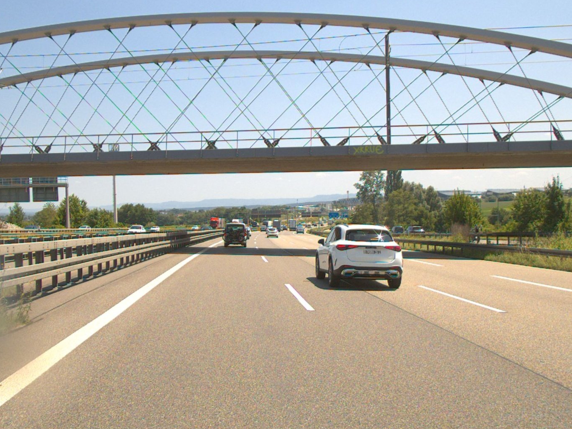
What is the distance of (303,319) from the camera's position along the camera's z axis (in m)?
11.4

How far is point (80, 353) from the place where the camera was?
317 inches

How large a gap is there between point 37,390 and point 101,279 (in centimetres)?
1313

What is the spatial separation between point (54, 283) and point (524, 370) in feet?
38.8

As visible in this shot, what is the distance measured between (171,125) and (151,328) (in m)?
33.9

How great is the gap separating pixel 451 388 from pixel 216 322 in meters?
5.08

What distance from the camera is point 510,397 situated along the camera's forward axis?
639cm

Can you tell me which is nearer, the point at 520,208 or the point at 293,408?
the point at 293,408

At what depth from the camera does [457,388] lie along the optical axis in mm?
6622

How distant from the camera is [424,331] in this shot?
10.4m

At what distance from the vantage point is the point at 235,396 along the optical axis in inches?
241

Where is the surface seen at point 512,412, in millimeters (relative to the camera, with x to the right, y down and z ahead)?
(1940, 1622, 5912)

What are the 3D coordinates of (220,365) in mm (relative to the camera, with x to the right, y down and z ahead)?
(-734, 1614, 7566)

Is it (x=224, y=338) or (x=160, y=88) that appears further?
(x=160, y=88)

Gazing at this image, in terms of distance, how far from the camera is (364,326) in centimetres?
1073

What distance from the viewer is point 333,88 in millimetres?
51436

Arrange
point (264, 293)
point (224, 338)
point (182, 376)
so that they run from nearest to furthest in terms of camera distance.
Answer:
point (182, 376) < point (224, 338) < point (264, 293)

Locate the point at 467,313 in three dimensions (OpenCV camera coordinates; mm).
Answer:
(3340, 1749, 12723)

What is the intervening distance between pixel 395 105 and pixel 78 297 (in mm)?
40020

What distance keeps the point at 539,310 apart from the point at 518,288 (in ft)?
17.4

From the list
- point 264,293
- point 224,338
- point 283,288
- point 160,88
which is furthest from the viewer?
point 160,88

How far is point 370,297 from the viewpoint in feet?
50.9

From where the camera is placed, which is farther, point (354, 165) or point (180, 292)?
point (354, 165)
